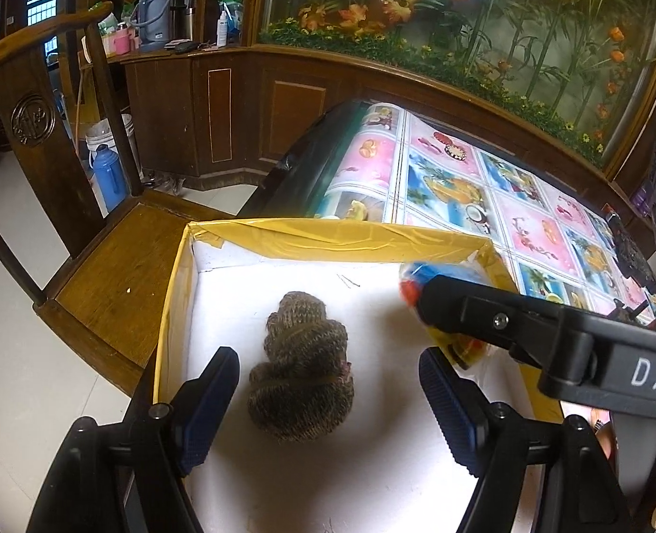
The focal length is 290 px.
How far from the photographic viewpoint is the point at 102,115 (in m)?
1.213

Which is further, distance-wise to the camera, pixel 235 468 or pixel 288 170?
pixel 288 170

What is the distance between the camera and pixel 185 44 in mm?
870

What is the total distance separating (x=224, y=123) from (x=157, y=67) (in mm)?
451

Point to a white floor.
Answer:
(29, 268)

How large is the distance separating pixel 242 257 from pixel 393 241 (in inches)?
4.24

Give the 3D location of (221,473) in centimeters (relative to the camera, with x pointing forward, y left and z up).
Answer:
(11.9, 5.7, -11.0)

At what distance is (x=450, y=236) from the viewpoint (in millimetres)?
214

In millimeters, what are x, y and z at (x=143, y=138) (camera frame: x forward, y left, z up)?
(1200, 964, 674)

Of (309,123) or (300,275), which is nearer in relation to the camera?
(300,275)

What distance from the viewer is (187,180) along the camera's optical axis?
1.354m

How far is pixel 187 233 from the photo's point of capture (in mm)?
158

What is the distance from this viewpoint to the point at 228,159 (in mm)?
1375

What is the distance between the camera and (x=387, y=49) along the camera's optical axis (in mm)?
929

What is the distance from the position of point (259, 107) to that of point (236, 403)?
1333 mm

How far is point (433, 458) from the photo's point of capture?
144 mm

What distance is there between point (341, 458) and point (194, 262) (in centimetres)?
15.0

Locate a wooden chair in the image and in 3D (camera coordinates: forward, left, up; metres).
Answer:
(107,280), at (0.475, 0.453, -0.025)

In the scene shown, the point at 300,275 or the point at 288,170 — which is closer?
the point at 300,275
